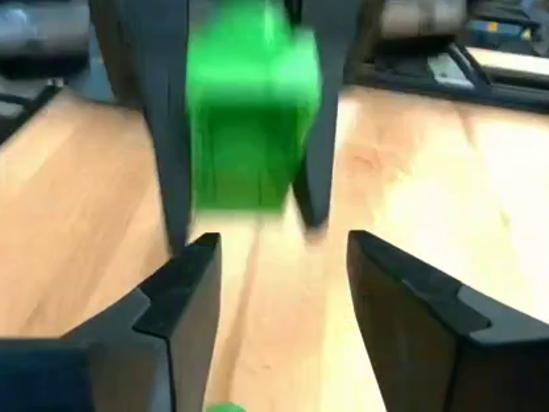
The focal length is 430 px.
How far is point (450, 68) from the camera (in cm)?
50.3
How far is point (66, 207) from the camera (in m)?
0.31
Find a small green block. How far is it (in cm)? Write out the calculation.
Position in the image: (254, 61)
Opposite edges: (186, 100), (318, 103)
Size in the image = √((318 − 186)² + (103 − 100)²) = 132 px
Real size ≈ 3.0 cm
Distance from the camera = focal length × real size / size in the image = 430 × 3.0 / 132 = 9.8 cm
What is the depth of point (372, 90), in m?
0.50
